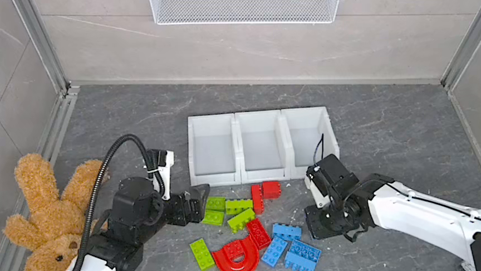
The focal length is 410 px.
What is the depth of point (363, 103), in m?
1.19
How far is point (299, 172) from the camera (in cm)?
98.9
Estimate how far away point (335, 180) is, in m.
0.72
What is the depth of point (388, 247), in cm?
91.1
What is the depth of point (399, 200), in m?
0.60
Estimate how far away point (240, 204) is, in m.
0.94
